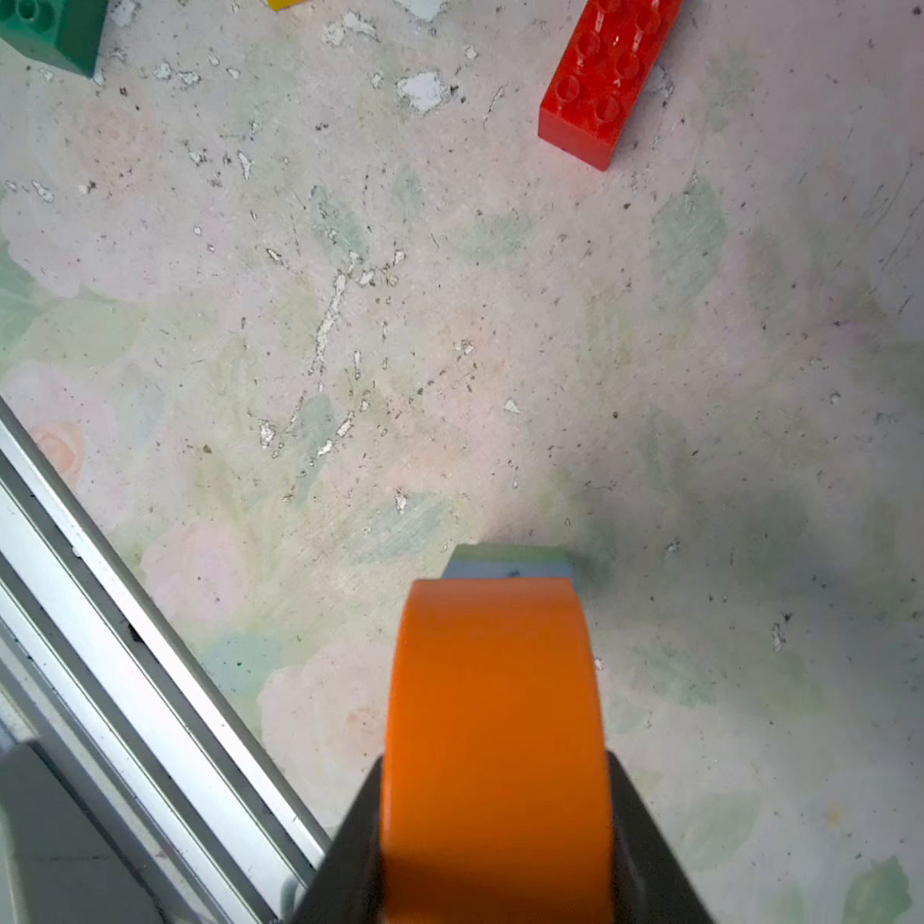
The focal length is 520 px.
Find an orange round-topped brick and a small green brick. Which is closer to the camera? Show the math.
Orange round-topped brick: at (494, 825), depth ≈ 7.1 cm
Small green brick: at (53, 30), depth ≈ 20.7 cm
Comparison: 7.1 < 20.7
Answer: orange round-topped brick
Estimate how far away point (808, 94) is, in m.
0.216
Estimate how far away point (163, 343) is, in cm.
23.3
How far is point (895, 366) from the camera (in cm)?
22.2
